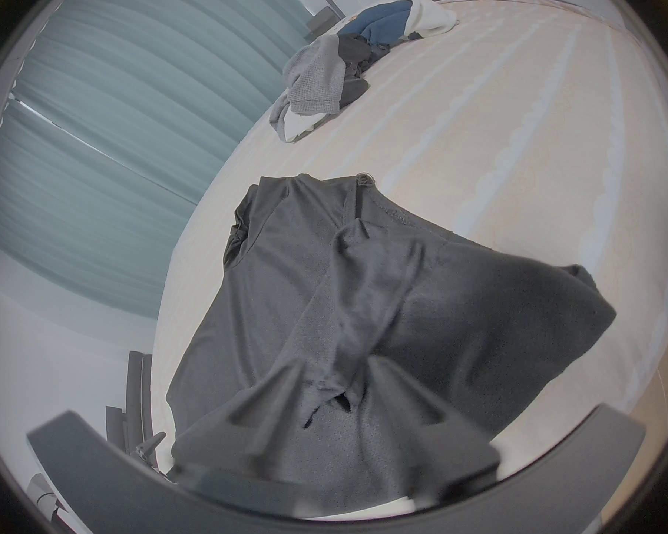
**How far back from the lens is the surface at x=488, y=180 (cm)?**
approx. 10.6 cm

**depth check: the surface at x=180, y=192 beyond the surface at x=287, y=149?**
yes

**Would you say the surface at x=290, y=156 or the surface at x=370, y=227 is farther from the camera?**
the surface at x=290, y=156

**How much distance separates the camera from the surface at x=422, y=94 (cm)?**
approx. 17.1 cm

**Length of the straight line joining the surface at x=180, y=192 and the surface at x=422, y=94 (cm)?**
approx. 168.4 cm

